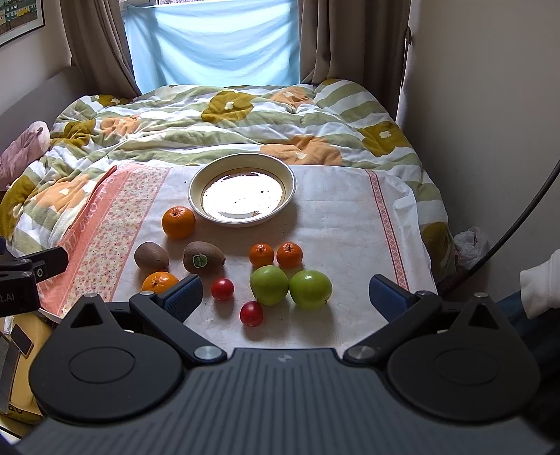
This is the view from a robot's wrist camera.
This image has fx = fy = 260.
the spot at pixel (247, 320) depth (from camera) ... 31.5 centimetres
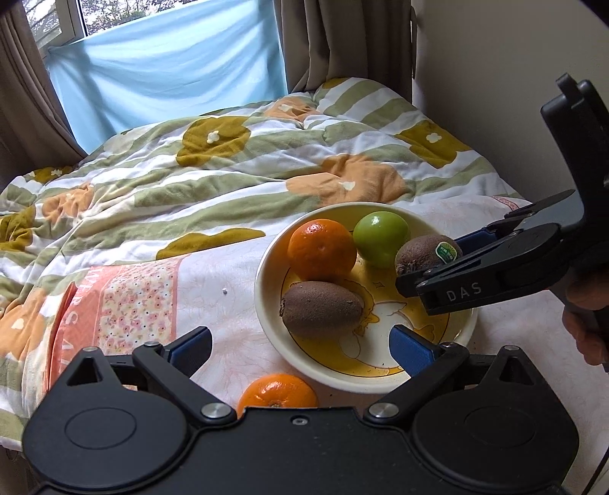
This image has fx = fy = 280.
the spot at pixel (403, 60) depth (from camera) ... 101.8 centimetres
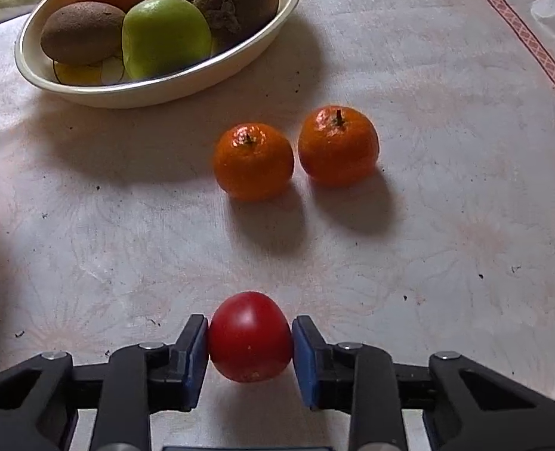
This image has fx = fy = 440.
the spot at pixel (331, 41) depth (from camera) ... 27.6 centimetres
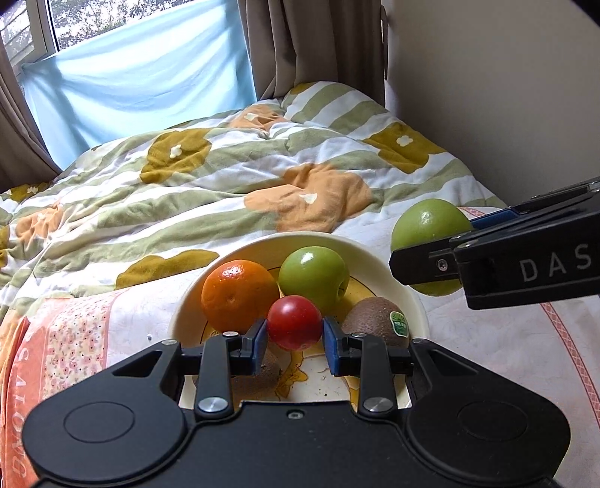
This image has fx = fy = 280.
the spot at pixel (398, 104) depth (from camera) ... 108.9 centimetres
